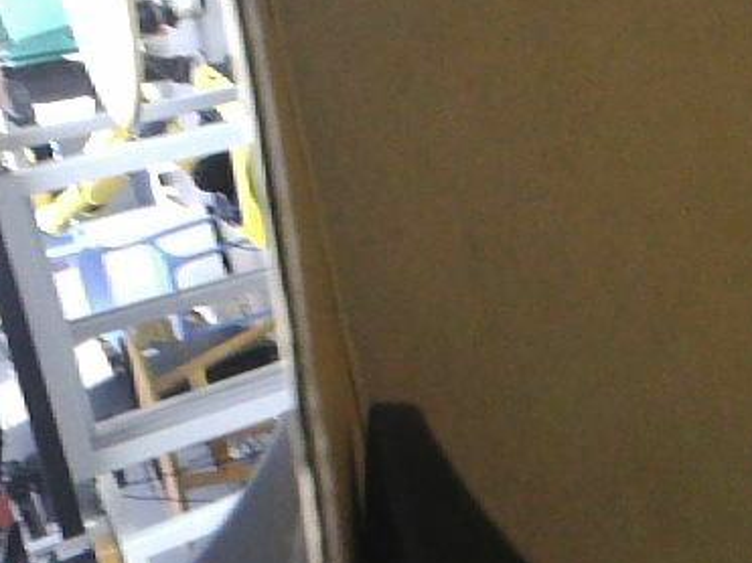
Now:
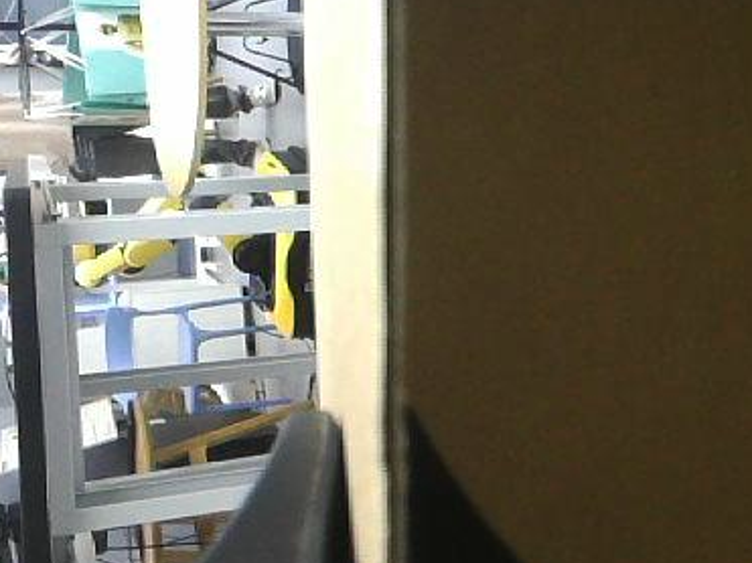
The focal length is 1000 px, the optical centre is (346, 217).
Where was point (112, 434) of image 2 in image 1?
[108, 372]
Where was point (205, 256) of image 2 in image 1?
[164, 182]
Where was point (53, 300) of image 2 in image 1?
[24, 252]
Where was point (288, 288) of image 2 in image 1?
[254, 201]
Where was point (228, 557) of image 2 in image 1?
on the gripper
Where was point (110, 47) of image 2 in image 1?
out of view
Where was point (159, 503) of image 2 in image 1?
[170, 433]
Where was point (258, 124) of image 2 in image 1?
[189, 37]
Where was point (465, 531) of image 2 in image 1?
on the gripper
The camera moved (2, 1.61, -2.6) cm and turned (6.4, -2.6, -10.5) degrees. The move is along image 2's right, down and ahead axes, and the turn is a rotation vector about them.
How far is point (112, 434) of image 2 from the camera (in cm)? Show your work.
Same point in image 1: (108, 372)
Lens distortion: small
Without the rotation = (108, 372) rotated by (-6.4, 2.6, 10.5) degrees = (116, 443)
Parallax in y = 443 - 434 = 9 px, too small to triangulate
Depth ≈ 355.4 cm
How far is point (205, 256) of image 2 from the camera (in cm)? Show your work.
Same point in image 1: (164, 182)
Lens distortion: small
Without the rotation = (164, 182) rotated by (-6.4, 2.6, 10.5) degrees = (209, 265)
Parallax in y = 265 - 256 = 9 px, too small to triangulate
Depth ≈ 435.1 cm
